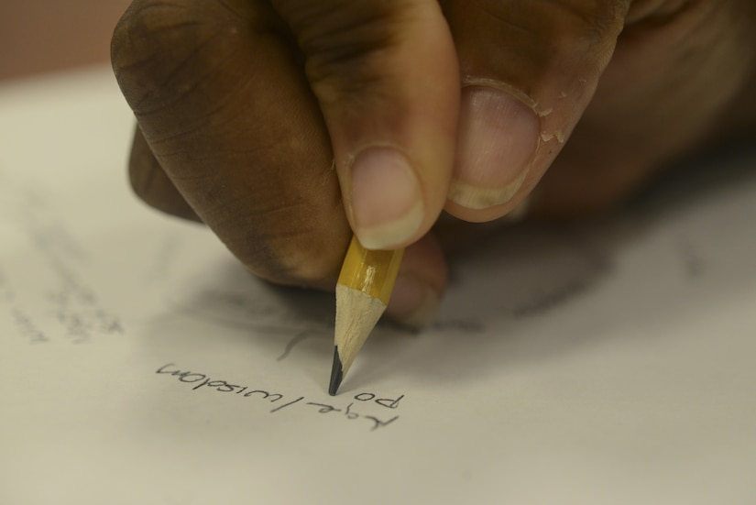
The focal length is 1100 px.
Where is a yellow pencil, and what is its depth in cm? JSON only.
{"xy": [361, 302], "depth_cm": 13.1}
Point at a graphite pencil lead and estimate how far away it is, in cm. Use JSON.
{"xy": [335, 373], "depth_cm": 13.3}
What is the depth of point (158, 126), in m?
0.13
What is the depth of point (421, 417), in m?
0.13
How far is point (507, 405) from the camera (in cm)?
13.1
